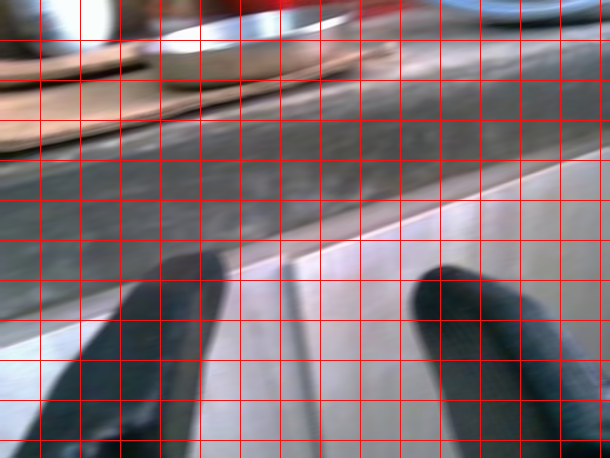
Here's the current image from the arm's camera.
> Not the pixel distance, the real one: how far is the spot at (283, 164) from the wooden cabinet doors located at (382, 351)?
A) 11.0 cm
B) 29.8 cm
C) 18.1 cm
C
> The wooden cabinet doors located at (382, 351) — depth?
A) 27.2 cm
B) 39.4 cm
B
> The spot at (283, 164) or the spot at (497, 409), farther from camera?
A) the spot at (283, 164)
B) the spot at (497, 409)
A
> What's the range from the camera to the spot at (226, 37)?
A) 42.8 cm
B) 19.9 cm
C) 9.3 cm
A
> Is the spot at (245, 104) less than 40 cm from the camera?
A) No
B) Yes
B
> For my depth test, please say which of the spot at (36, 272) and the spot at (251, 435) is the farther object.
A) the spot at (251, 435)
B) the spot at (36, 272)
A
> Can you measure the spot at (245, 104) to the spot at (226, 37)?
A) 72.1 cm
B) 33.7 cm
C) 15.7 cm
C
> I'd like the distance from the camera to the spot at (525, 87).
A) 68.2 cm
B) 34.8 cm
B
